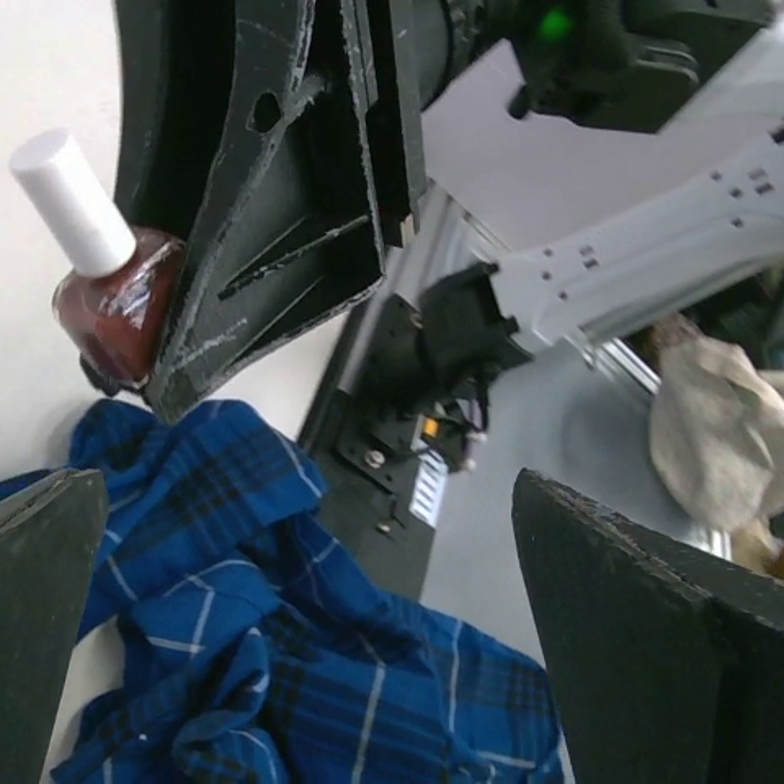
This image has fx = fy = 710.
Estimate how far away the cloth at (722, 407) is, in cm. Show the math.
Real size ≈ 22.5 cm
Endpoints: (688, 339), (775, 513)
Apparent size = √((775 - 688)² + (513 - 339)²) = 195 px
Distance = focal length × real size / apparent size = 710 × 22.5 / 195 = 81.9 cm
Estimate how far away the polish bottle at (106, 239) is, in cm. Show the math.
Real size ≈ 5.6 cm
Endpoints: (78, 144), (148, 375)
Apparent size = √((148 - 78)² + (375 - 144)²) = 241 px
Distance = focal length × real size / apparent size = 710 × 5.6 / 241 = 16.5 cm
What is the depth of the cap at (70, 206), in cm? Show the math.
Real size ≈ 1.5 cm
Endpoints: (45, 223), (101, 187)
Apparent size = √((101 - 45)² + (223 - 187)²) = 67 px
Distance = focal length × real size / apparent size = 710 × 1.5 / 67 = 15.9 cm
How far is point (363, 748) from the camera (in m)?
0.33
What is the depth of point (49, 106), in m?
0.52
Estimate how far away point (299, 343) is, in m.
0.58
